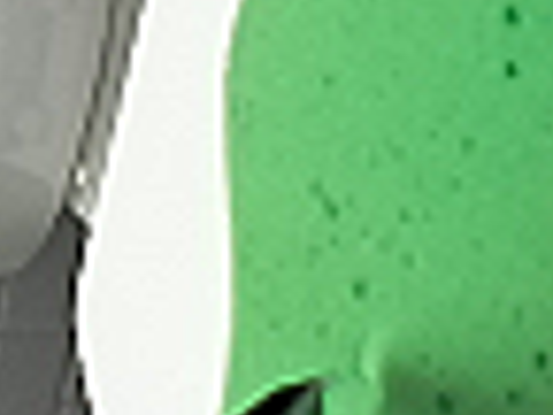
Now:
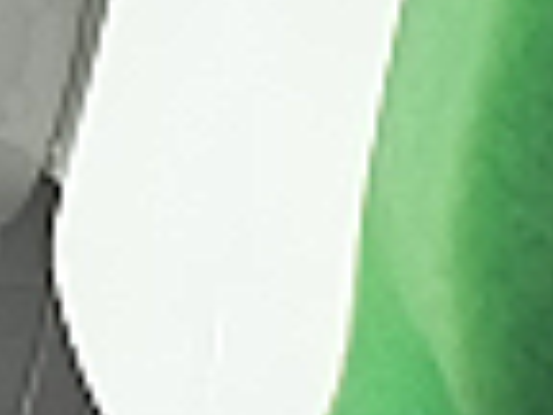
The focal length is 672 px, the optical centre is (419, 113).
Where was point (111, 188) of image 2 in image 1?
[154, 239]
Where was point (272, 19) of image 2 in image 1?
hidden
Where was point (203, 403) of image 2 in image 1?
out of view
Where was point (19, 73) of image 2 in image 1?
[36, 87]
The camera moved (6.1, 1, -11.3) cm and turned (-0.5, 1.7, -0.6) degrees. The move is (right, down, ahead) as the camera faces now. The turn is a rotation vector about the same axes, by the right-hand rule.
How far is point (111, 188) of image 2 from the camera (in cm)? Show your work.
Match in image 1: (154, 239)
Lens distortion: small
With the camera's turn undone = (154, 239) rotated by (0.5, -1.7, 0.6) degrees = (130, 232)
Disparity in y = 232 − 188 = 44 px
Pixels from centre = 232 − 113 = 119 px
Depth = (focal length × move down − pixels from centre × move ahead) ÷ disparity = (672 × 1 − 119 × (-11.3)) ÷ 44 = (672 − (-1344.7)) ÷ 44 = 2016.7 ÷ 44 = 45.8 cm
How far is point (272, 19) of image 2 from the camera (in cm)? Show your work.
Match in image 1: hidden, so can't triangulate
Estimated depth ≈ 35.7 cm
